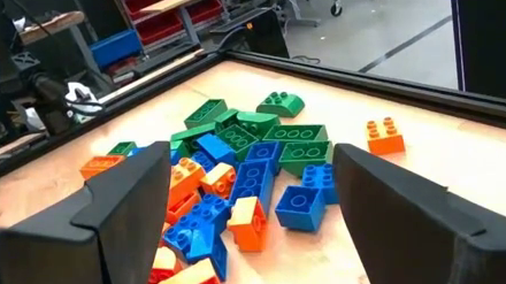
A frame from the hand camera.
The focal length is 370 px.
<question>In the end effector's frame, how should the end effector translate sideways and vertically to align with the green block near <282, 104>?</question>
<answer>0.070 meters to the right, then 0.134 meters down.</answer>
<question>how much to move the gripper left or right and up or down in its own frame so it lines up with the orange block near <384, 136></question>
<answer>0.146 meters to the right, then 0.110 meters down.</answer>
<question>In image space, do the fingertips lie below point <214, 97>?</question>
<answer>Yes.</answer>
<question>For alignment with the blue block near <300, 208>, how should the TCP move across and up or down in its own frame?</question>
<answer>0.055 meters to the right, then 0.143 meters down.</answer>
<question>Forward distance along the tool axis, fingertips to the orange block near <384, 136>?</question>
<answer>0.226 meters.</answer>
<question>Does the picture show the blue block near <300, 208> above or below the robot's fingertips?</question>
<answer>Below.</answer>
